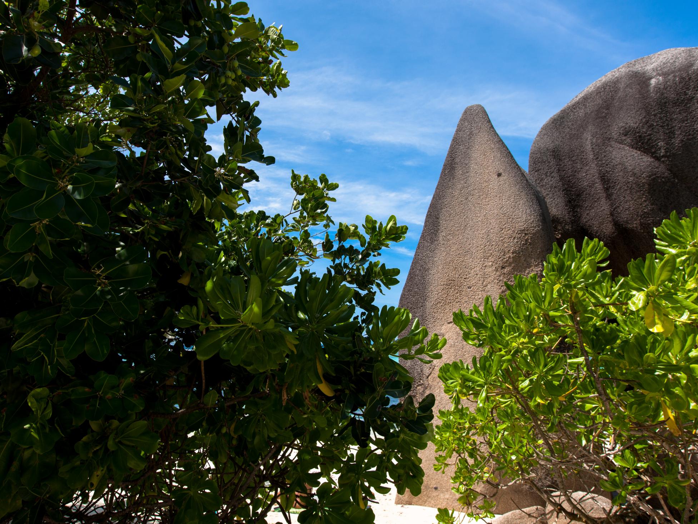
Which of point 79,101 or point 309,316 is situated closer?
point 309,316

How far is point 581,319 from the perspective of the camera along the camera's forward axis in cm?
184

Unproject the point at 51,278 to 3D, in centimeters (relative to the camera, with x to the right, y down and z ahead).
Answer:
(-66, 4, 108)

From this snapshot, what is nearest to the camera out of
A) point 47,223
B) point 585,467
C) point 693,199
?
point 47,223

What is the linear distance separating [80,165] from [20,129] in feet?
0.53

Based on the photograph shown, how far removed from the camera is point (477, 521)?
11.3ft

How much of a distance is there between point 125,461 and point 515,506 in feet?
15.6

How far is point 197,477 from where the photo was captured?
1421mm

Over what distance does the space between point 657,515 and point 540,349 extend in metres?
1.18

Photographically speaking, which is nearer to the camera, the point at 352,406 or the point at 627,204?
the point at 352,406

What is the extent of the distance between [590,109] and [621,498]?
5.77m

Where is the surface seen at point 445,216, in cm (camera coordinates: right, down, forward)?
(119, -56, 619)

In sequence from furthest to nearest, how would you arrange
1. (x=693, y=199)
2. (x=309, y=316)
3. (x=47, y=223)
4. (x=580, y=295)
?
(x=693, y=199) > (x=580, y=295) > (x=309, y=316) > (x=47, y=223)

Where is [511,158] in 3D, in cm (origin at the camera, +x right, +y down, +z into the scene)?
(198, -126, 613)

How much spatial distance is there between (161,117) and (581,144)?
21.5 ft

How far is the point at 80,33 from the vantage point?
5.80ft

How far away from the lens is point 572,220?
6.61 m

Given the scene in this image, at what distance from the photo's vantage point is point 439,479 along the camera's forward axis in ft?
17.4

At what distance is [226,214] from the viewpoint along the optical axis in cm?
151

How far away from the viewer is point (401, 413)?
57.4 inches

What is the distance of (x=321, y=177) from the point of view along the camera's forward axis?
2.47 metres

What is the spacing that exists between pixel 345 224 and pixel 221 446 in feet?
3.71

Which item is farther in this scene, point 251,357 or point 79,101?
point 79,101
